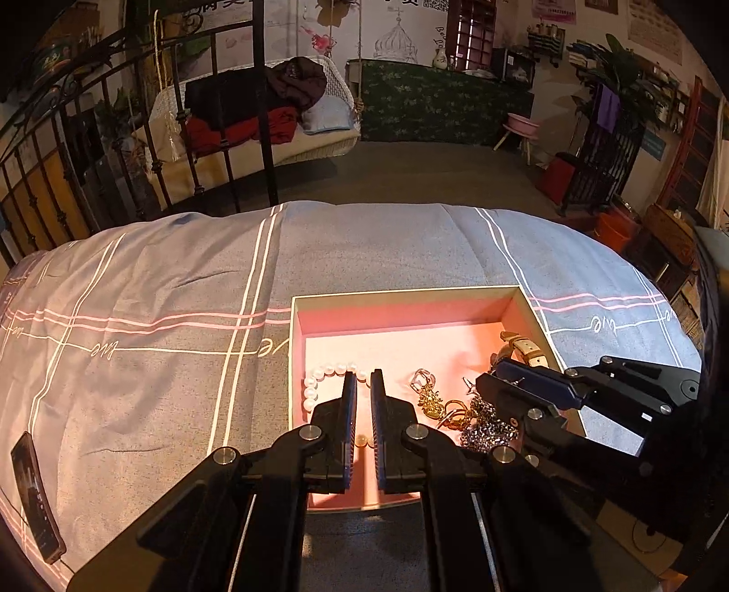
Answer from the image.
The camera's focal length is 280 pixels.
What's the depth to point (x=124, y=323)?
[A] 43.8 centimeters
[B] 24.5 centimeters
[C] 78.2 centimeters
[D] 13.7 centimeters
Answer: B
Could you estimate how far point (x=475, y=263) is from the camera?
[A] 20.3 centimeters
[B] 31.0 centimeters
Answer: B
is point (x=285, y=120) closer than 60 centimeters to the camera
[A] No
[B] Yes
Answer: A
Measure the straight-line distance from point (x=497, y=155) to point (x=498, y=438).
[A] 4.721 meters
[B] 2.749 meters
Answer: B
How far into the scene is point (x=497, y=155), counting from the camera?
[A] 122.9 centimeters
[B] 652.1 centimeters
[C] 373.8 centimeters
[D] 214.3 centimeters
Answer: D
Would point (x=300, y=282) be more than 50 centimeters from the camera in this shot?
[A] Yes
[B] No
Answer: B
